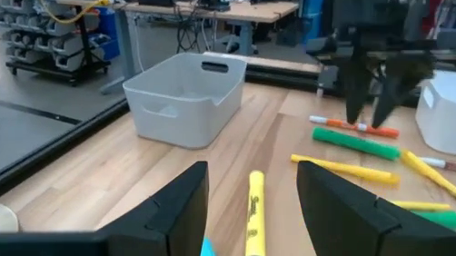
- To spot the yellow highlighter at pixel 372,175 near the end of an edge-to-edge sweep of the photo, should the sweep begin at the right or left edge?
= left
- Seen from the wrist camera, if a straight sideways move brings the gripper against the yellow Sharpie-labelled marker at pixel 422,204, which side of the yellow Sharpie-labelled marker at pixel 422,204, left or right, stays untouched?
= right
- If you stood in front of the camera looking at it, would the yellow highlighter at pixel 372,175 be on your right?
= no
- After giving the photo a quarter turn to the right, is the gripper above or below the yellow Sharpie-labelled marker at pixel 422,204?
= above
